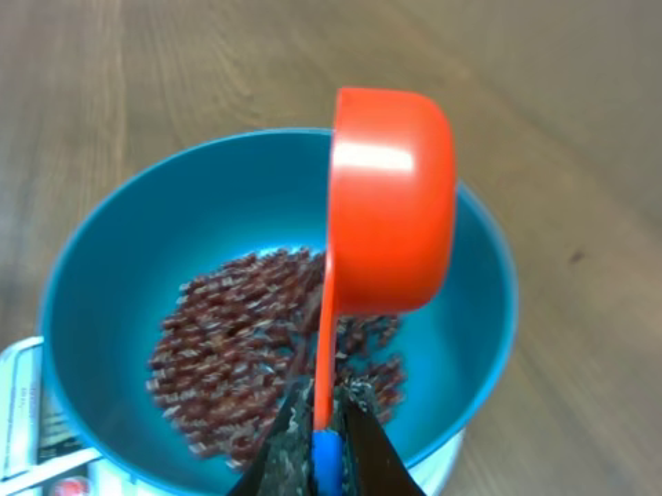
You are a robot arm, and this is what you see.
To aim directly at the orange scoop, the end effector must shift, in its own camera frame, up.
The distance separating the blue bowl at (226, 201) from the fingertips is 159 mm.
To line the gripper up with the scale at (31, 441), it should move 140 mm to the left and 94 mm down.
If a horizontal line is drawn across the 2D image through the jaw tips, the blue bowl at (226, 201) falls above it.
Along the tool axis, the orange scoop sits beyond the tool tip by 18 mm.
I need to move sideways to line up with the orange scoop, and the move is 6 mm to the right.
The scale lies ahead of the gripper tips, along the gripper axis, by 74 mm.
